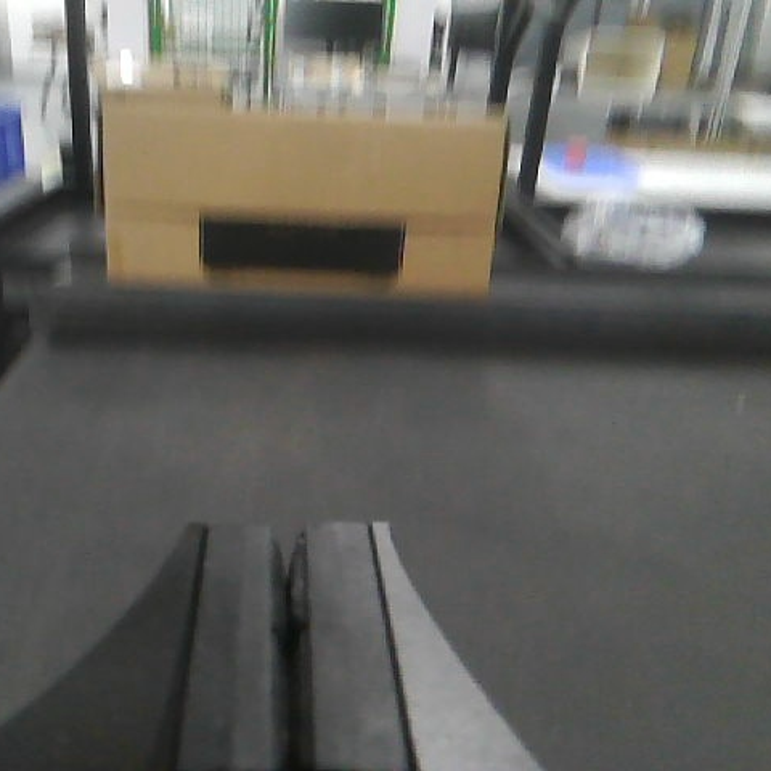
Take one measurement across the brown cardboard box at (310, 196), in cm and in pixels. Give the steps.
Physical span ≈ 46.0 cm
Opposite edges: (106, 189), (496, 204)
Span in pixels = sqrt((496 - 106)^2 + (204 - 189)^2) = 390 px
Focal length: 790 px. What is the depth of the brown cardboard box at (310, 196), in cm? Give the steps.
Distance from the camera = focal length * physical span / span in pixels = 790 * 46.0 / 390 = 93.2 cm
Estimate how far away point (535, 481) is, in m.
0.72
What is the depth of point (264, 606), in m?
0.09
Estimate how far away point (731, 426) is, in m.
0.82
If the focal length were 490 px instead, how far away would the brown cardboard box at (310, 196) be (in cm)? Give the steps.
Distance from the camera = focal length * physical span / span in pixels = 490 * 46.0 / 390 = 57.8 cm
